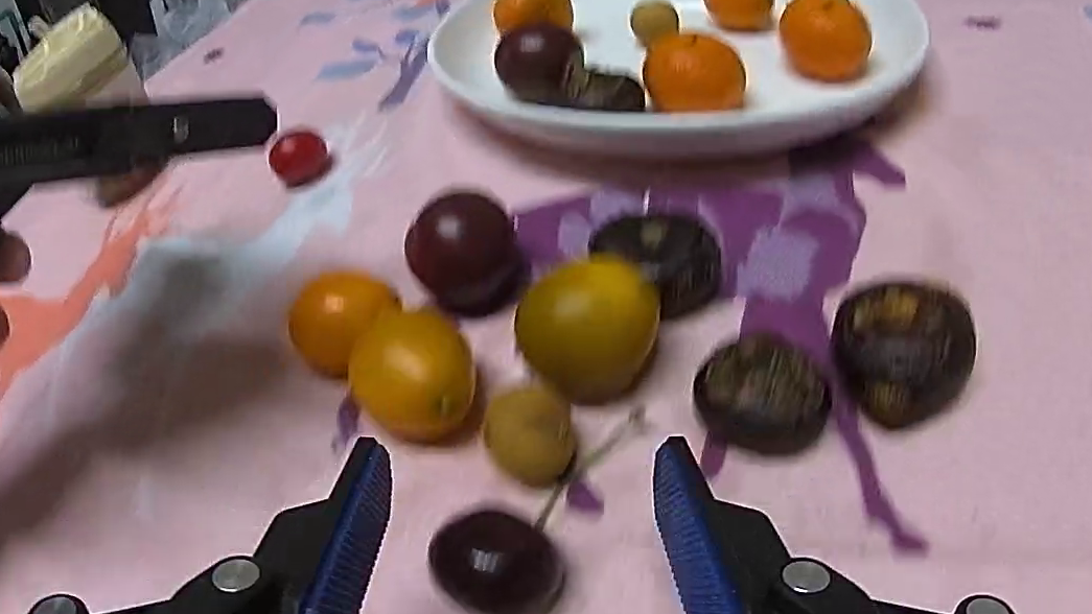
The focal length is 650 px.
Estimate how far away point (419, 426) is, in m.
0.173
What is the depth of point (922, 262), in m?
0.188
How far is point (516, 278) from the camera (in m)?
0.228
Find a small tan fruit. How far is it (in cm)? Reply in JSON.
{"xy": [530, 433], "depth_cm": 16.0}
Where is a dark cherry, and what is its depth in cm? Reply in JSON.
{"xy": [495, 564], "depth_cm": 13.2}
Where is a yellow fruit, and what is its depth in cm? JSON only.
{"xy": [587, 327], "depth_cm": 16.8}
